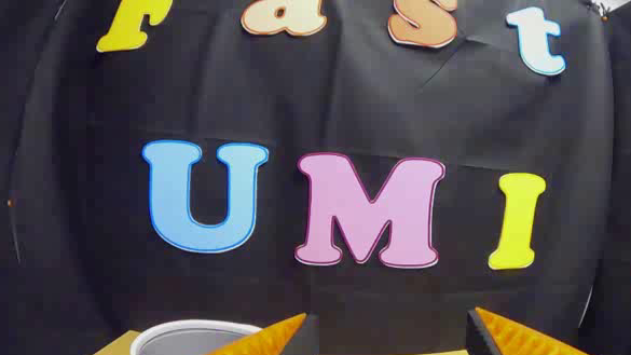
(1) Farther one, the white round garbage bin located at [186, 342] or the spot at [507, 82]?
Solution: the spot at [507, 82]
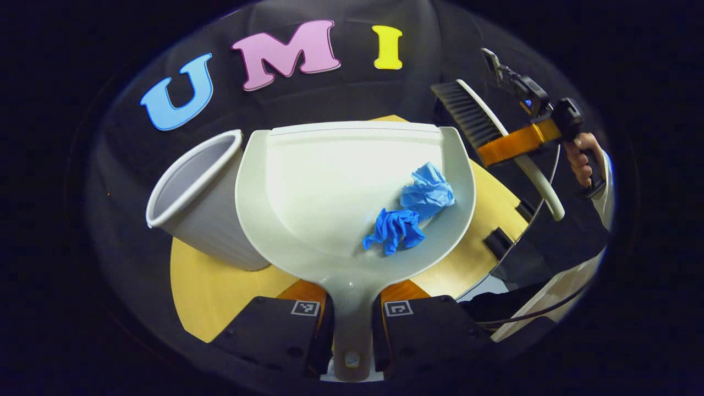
(2) Farther one, the white dustpan located at [341, 181] or the spot at [333, 276]?
Solution: the white dustpan located at [341, 181]
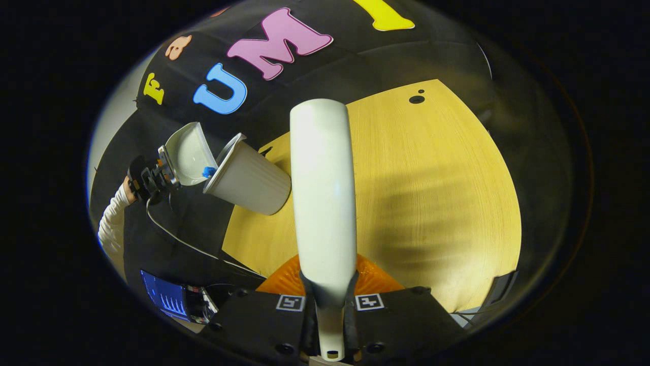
(3) Farther one, the spot at [408, 200] or the white-backed small broom located at [322, 193]?
Solution: the spot at [408, 200]
